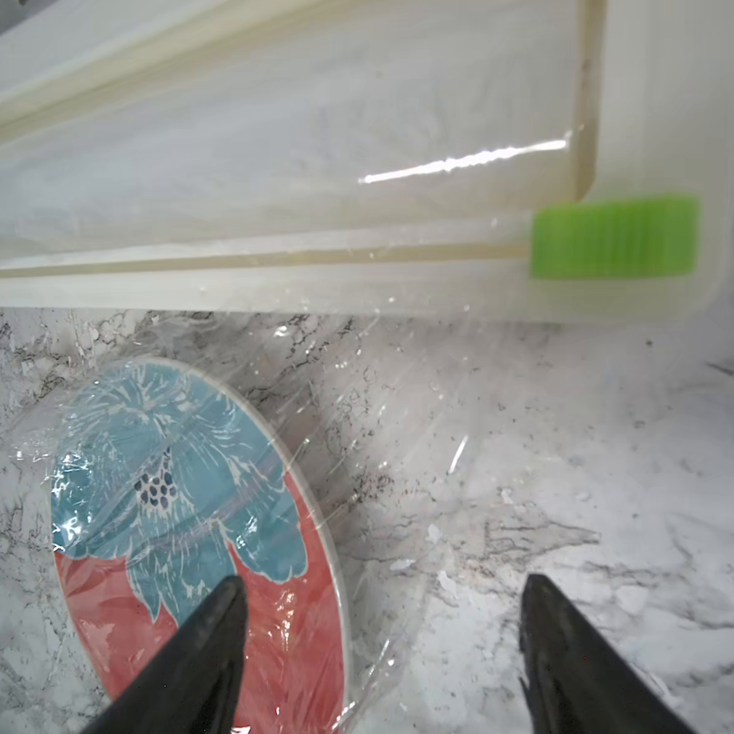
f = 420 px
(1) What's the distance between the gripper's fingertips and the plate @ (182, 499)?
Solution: 16.5 cm
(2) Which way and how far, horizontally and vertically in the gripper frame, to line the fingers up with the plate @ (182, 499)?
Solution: left: 10.3 cm, down: 7.1 cm
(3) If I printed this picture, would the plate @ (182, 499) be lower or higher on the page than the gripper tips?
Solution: higher
